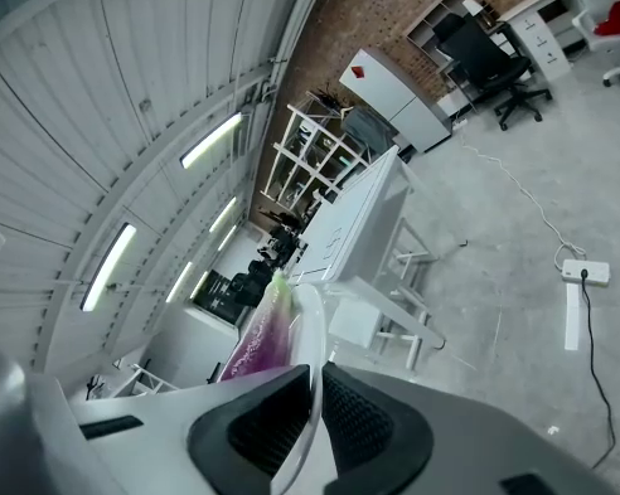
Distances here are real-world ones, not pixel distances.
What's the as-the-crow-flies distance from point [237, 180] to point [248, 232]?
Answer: Approximately 1.64 m.
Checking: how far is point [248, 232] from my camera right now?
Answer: Approximately 6.00 m.
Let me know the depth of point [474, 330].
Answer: Approximately 0.71 m.
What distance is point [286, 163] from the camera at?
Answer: Approximately 4.69 m.
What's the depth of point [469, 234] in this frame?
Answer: Approximately 1.07 m.
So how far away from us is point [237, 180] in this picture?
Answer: Approximately 5.56 m.
